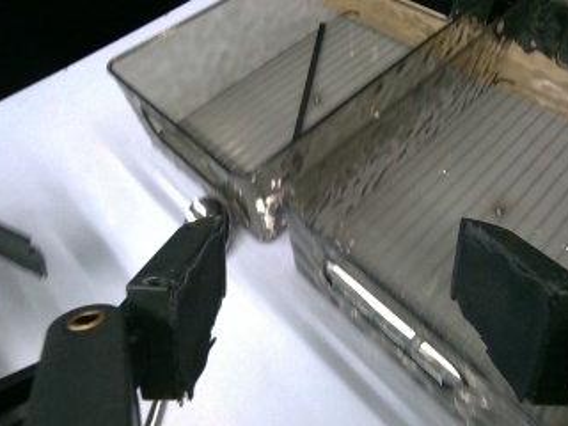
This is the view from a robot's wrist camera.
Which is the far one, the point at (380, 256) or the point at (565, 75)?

The more distant is the point at (565, 75).

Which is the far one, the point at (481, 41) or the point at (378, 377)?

The more distant is the point at (481, 41).

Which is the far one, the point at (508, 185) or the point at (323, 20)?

The more distant is the point at (323, 20).

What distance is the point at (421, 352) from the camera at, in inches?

6.8 inches.

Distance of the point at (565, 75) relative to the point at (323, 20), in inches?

8.9 inches or so.

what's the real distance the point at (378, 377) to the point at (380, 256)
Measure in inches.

Roughly 3.0 inches in a straight line.

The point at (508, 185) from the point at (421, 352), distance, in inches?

6.4 inches or so.

